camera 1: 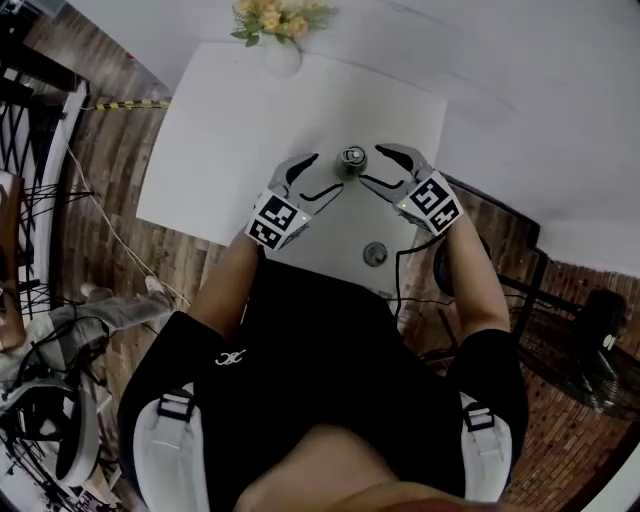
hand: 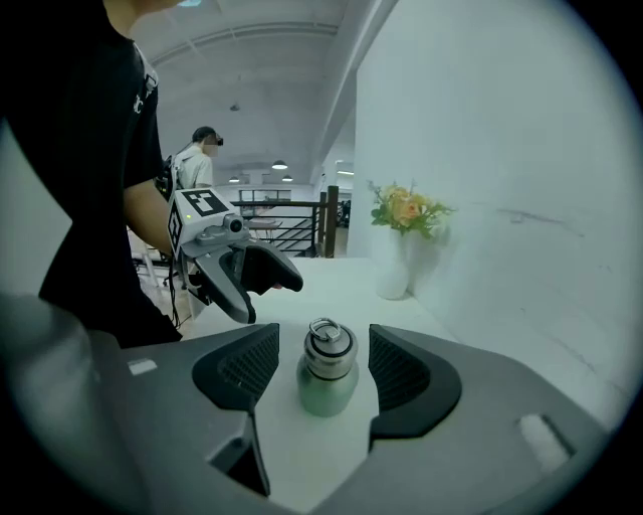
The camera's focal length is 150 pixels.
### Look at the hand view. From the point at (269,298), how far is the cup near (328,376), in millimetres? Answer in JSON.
{"answer_mm": 324}

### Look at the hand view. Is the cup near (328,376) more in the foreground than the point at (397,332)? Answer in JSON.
{"answer": false}

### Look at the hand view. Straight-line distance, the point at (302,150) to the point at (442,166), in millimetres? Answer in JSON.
{"answer_mm": 3989}

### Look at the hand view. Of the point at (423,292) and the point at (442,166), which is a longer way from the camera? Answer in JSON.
{"answer": "point at (423,292)"}

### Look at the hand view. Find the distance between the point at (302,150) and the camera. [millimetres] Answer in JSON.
{"answer_mm": 3419}

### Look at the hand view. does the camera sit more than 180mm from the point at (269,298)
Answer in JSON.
{"answer": true}

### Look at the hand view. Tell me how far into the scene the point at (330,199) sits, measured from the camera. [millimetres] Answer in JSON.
{"answer_mm": 2226}

